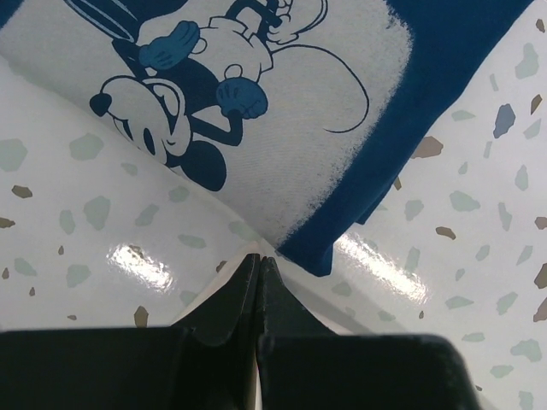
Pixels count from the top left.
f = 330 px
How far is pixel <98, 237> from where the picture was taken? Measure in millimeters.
191 mm

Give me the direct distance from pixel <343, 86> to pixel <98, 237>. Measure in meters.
0.158 m

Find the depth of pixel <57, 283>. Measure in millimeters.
191 mm

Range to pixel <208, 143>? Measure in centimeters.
15.1 cm

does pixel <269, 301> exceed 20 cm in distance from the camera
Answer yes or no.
No

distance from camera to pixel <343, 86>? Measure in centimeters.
16.0 cm

